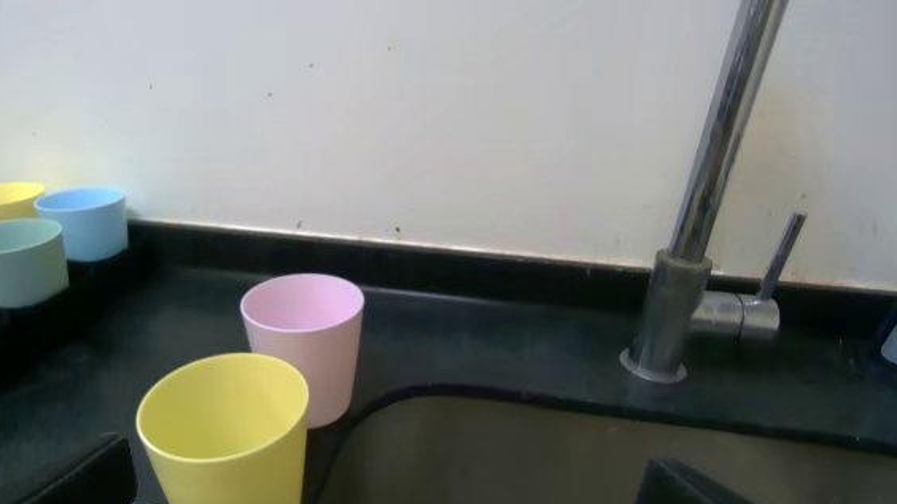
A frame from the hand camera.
Q: If a person described the yellow cup at 223,410 as being to the left of the faucet here, did they make an error?
A: No.
Q: If we cropped this photo down to only its right half, would the faucet still be in it?
A: Yes.
Q: Suppose the gripper grabbed at its current spot and missed the yellow cup at 223,410; from the camera's view, was the miss to the left or right of the yellow cup at 223,410?
A: Right.
